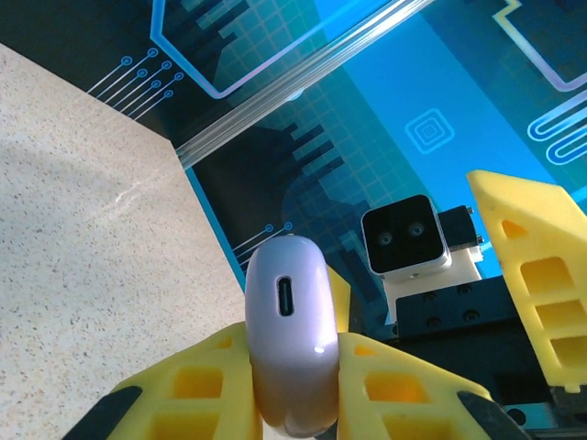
1. Tell me the distance between the camera and the lavender charging case at pixel (x=289, y=339).
7.1cm.
2. From the lavender charging case at pixel (x=289, y=339), how far is the point at (x=355, y=120)?
73.3cm.
3. Find the distance between the point at (x=16, y=363) and the camera.
26.0cm.
